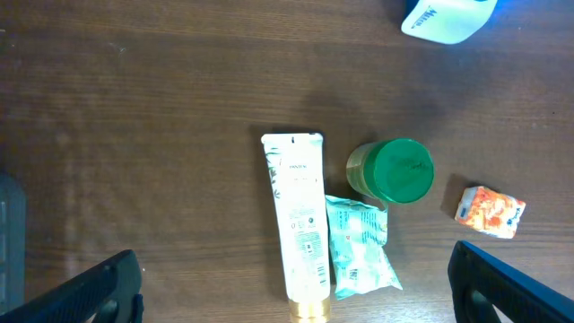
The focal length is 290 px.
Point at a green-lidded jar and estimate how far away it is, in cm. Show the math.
Location: (400, 170)
Edge pixels: (390, 140), (390, 202)
Span in the image = 202 - 140 = 62 px
Actual span ≈ 6.2 cm
Distance = focal length * actual span / span in the image = 290 * 6.2 / 62 = 29.0 cm
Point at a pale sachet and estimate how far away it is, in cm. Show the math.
Location: (360, 247)
Edge pixels: (353, 200), (368, 291)
Span in the image = sqrt((368 - 353)^2 + (291 - 200)^2) = 92 px
Actual span ≈ 11.1 cm
Distance = focal length * actual span / span in the image = 290 * 11.1 / 92 = 35.0 cm
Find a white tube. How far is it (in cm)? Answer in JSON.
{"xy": [296, 220], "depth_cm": 32.6}
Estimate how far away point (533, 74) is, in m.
0.410
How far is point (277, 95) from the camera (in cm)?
36.2
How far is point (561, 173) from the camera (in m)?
0.413
